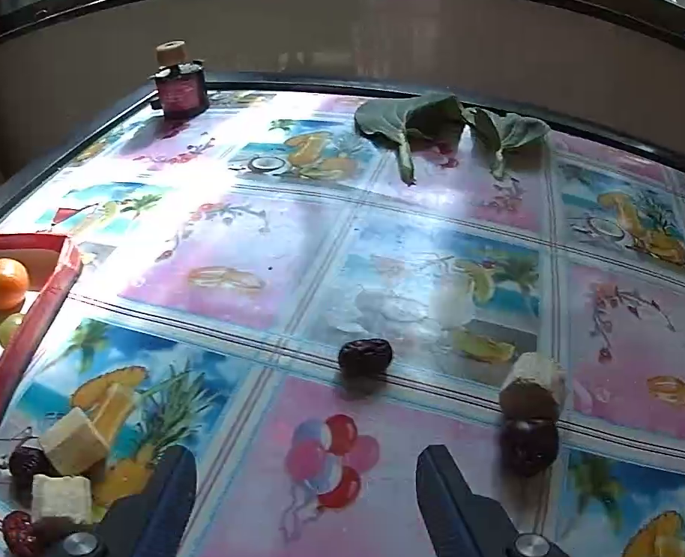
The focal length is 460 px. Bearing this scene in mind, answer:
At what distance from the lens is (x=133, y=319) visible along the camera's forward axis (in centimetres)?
26.0

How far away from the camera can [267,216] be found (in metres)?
0.334

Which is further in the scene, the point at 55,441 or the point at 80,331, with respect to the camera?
the point at 80,331

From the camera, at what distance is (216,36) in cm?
115.8

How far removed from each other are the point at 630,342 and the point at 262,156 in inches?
13.15

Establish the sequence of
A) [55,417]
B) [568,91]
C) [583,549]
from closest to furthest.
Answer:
[583,549] → [55,417] → [568,91]

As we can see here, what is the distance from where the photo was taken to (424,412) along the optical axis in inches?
8.31

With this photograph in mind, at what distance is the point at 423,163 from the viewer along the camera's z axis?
39.2 cm

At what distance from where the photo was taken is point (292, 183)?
0.369 metres

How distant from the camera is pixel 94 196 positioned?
1.234ft

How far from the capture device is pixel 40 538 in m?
0.144

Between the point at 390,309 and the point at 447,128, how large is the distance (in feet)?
0.855

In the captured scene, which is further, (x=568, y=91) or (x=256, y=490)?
(x=568, y=91)

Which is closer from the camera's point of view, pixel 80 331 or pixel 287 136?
pixel 80 331

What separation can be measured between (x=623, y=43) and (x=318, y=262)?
3.621 ft

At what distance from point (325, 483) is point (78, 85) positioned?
165.7 centimetres

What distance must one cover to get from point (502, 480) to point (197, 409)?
15.0 centimetres

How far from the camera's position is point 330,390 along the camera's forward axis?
0.221 meters

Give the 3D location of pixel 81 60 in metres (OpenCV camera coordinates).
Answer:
(-0.855, -0.779, 1.263)

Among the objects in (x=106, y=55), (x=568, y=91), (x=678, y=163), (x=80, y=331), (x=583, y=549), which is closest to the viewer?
(x=583, y=549)

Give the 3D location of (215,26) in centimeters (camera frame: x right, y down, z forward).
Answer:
(-33.9, -73.0, 114.1)

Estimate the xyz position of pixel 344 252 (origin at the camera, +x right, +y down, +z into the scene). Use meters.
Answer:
(0.001, -0.017, 0.300)

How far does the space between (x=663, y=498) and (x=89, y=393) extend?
309 millimetres
